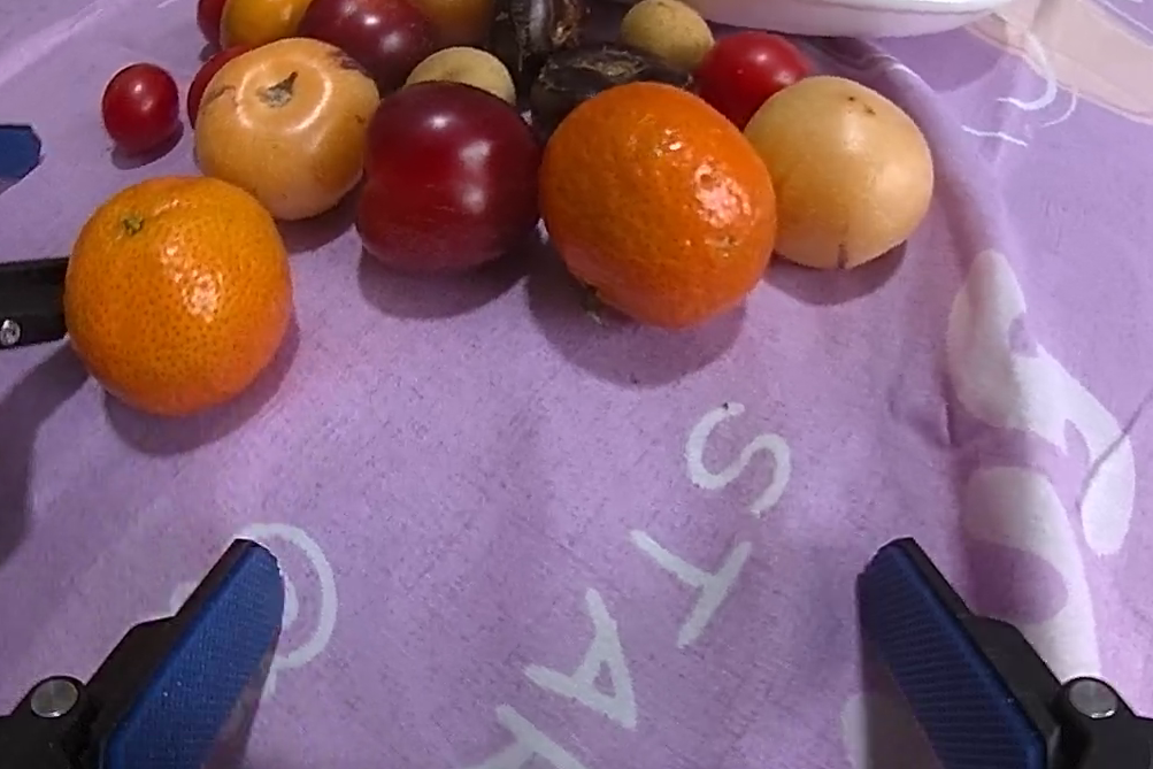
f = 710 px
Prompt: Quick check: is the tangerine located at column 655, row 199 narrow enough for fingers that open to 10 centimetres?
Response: Yes

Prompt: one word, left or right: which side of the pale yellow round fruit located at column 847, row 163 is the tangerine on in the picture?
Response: left

